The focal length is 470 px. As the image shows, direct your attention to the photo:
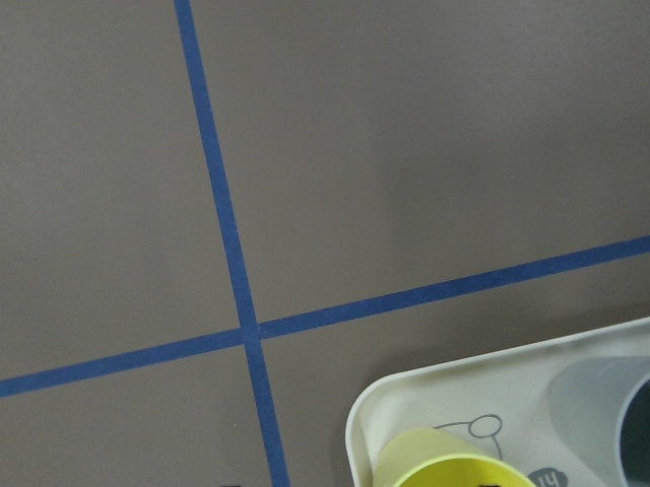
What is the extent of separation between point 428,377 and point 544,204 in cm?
12.7

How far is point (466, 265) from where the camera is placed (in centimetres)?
28.4

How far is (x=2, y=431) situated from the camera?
272 mm

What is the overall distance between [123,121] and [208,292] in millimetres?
122

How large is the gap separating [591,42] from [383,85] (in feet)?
0.452

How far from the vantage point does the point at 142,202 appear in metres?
0.290

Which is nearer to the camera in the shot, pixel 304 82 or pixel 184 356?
pixel 184 356

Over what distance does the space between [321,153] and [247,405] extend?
0.515 ft

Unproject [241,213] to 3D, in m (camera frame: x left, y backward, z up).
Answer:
(0.052, -0.289, 0.020)

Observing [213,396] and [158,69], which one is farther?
[158,69]

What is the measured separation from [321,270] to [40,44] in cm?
23.4

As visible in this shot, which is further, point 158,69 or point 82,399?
point 158,69

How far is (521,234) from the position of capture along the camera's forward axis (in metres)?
0.286

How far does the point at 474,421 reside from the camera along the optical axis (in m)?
0.267

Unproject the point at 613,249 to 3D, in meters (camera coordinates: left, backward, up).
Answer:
(-0.174, -0.285, -0.002)

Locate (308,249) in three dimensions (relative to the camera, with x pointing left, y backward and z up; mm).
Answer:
(10, -286, -2)

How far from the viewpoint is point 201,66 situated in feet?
0.989

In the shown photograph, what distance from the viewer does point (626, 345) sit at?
27.2 centimetres

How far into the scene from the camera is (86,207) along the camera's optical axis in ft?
0.950

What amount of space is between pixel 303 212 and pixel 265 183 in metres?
0.030

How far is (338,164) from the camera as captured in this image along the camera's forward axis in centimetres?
29.3
